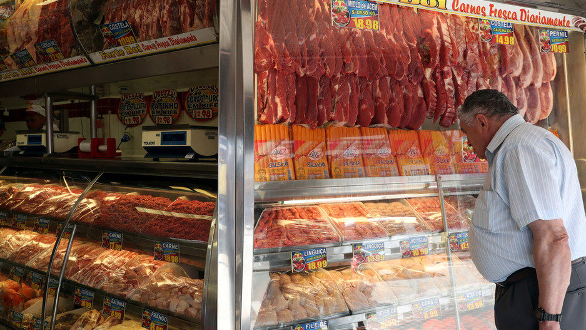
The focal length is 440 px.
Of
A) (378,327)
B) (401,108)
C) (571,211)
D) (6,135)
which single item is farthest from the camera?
(6,135)

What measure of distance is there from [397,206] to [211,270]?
136 cm

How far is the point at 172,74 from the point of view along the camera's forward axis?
125 inches

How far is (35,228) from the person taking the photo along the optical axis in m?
3.32

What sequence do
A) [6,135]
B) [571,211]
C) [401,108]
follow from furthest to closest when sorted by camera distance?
[6,135] > [401,108] > [571,211]

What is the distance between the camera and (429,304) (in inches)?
111

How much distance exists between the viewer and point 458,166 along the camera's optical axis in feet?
10.5

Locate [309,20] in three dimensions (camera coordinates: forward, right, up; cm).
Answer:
(267, 10, 88)

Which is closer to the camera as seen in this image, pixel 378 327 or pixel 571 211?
pixel 571 211

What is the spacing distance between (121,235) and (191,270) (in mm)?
582

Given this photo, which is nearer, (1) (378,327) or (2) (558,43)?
(1) (378,327)

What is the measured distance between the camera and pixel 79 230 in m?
2.97

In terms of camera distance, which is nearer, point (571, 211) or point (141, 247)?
point (571, 211)

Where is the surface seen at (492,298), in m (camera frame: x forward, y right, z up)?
(3.03, 1.39, -0.93)

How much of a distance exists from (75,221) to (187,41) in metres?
1.46

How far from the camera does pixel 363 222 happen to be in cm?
278

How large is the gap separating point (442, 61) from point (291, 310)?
2069 mm

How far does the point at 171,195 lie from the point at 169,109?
1.73 meters

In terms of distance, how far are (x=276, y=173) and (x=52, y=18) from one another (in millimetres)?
2290

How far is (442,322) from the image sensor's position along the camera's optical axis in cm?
285

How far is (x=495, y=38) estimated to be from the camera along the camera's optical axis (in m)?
3.29

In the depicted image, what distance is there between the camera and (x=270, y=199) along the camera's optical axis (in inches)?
95.6

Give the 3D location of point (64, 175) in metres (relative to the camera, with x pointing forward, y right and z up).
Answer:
(3.60, -1.88, -0.08)
